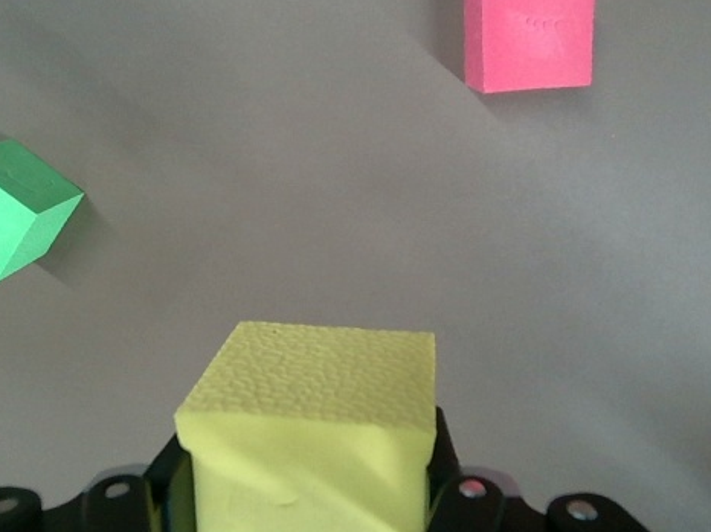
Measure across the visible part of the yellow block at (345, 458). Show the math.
Physical size ≈ 5.2 cm
Edges: (194, 458), (429, 458)
Size in the image = 429 - 194 = 235 px
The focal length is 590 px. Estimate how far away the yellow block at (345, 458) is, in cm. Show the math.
Distance from the camera = focal length * physical size / size in the image = 590 * 5.2 / 235 = 13.1 cm
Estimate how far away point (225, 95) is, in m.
0.397
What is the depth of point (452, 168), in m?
0.410
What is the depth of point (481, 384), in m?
0.465
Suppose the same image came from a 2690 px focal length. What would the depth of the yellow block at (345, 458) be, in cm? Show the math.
Distance from the camera = focal length * physical size / size in the image = 2690 * 5.2 / 235 = 59.5 cm
